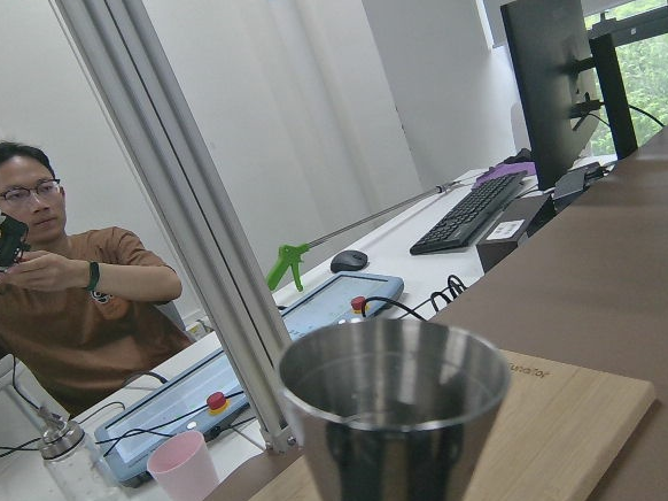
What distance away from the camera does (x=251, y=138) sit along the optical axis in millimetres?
2713

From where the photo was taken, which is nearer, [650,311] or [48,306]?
[650,311]

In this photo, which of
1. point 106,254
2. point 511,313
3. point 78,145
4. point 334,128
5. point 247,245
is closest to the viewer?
point 247,245

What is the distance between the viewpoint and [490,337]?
622mm

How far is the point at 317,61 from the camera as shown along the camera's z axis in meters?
2.552

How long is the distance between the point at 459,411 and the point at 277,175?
2735 millimetres

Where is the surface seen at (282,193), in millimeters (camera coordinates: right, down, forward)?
(-269, -300, 2823)

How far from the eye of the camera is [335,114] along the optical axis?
2628 mm

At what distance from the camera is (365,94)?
2441 mm

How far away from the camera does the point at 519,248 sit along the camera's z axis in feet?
2.687

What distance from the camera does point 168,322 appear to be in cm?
149.6

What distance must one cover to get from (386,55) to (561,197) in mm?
1440

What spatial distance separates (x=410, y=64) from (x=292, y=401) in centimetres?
247.3

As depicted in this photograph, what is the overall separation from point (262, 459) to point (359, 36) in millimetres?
2107

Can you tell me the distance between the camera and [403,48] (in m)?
2.371

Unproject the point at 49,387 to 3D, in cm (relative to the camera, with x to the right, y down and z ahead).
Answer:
(-73.0, 35.3, 138.1)

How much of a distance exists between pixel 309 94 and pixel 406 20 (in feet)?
1.815

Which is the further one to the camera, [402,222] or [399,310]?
[402,222]

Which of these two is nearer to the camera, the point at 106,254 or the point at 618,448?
the point at 618,448

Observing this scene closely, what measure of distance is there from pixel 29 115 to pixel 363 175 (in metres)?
1.472

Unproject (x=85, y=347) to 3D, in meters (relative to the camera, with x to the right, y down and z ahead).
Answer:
(-0.638, 0.249, 1.380)

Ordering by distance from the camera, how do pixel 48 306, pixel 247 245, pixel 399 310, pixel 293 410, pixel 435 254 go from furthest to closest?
pixel 48 306
pixel 435 254
pixel 399 310
pixel 247 245
pixel 293 410

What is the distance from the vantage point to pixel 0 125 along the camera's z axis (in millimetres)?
2073
